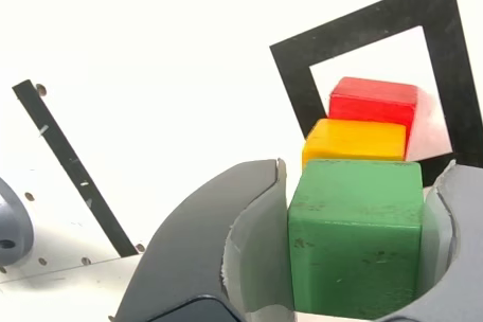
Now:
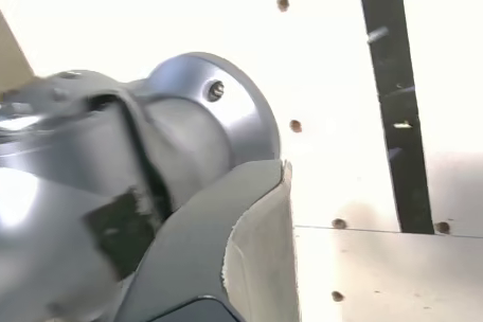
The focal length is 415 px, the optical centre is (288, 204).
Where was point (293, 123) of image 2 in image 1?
[27, 194]
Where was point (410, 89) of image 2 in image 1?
[77, 160]
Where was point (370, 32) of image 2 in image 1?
[40, 128]
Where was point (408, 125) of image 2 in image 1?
[87, 183]
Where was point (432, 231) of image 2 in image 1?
[136, 252]
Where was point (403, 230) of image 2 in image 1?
[120, 255]
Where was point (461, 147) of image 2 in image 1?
[120, 191]
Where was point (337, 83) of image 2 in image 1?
[38, 163]
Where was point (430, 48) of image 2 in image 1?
[74, 133]
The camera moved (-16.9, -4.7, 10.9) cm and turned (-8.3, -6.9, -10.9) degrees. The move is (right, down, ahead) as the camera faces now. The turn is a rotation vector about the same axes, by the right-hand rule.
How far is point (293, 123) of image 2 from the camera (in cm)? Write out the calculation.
Same point in image 1: (27, 194)
Lens distortion: small
With the camera's turn undone = (27, 194) rotated by (8.3, 6.9, 10.9) degrees = (99, 93)
Disparity in x = 99 - 293 = -194 px
Pixels from centre = 99 - 288 = -189 px
Depth = (focal length * move right - pixels from centre * move ahead) / disparity = (415 * (-16.9) - (-189) * 10.9) / (-194) = (-7013.5 - (-2060.1)) / (-194) = -4953.4 / (-194) = 25.5 cm
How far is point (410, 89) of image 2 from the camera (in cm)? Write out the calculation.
Same point in image 1: (77, 160)
Lens distortion: small
With the camera's turn undone = (77, 160) rotated by (8.3, 6.9, 10.9) degrees = (148, 68)
Disparity in x = 148 - 410 = -262 px
Pixels from centre = 148 - 288 = -140 px
Depth = (focal length * move right - pixels from centre * move ahead) / disparity = (415 * (-16.9) - (-140) * 10.9) / (-262) = (-7013.5 - (-1526)) / (-262) = -5487.5 / (-262) = 20.9 cm
